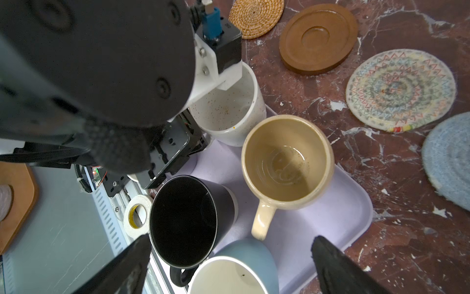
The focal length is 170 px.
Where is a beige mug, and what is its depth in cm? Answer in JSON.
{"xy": [287, 162], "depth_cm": 23.7}
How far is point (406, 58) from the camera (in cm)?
21.4
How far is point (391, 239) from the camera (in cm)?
19.5
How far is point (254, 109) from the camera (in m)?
0.187
